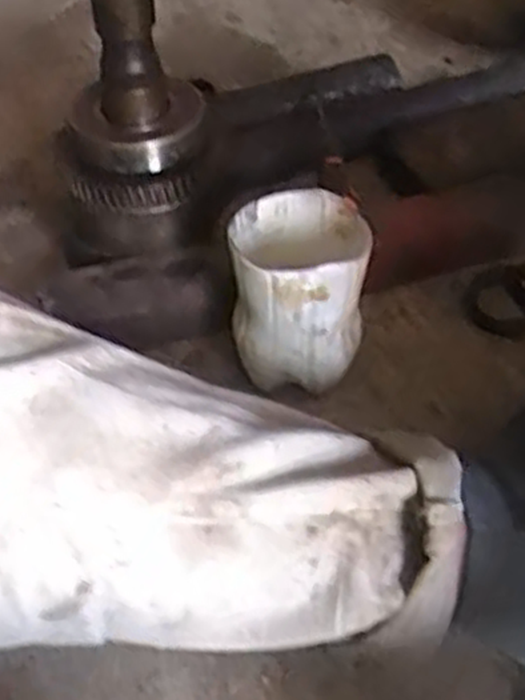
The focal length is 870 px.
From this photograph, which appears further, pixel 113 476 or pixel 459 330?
pixel 459 330

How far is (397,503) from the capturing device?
1.444 feet

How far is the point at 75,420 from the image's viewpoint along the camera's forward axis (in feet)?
1.245

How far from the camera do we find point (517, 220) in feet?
2.643

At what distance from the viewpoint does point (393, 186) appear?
869 mm

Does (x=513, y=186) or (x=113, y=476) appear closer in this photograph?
(x=113, y=476)

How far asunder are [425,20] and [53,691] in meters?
0.878

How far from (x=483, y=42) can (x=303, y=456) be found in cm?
75.3

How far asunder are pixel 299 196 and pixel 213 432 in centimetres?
25.9

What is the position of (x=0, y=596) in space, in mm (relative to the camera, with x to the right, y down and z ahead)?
(-113, 106, 391)

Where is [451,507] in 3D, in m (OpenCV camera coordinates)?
(0.091, 0.076, 0.426)

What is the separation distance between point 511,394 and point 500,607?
24.4 centimetres

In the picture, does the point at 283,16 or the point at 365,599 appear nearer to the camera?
the point at 365,599

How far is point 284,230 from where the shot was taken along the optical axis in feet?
2.069

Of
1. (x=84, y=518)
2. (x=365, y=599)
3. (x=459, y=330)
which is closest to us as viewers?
(x=84, y=518)

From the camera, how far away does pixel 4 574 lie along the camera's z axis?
0.386 metres

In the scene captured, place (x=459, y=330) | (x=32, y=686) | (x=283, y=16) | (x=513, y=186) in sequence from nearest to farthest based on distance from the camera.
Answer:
(x=32, y=686), (x=459, y=330), (x=513, y=186), (x=283, y=16)

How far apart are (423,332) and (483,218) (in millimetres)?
179

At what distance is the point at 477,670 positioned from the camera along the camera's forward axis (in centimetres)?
50.1

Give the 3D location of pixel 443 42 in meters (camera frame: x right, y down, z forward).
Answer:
(0.219, -0.374, 1.031)

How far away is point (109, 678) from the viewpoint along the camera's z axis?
19.79 inches

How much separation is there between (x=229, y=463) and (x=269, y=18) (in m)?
0.919

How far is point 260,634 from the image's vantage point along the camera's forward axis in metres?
0.449
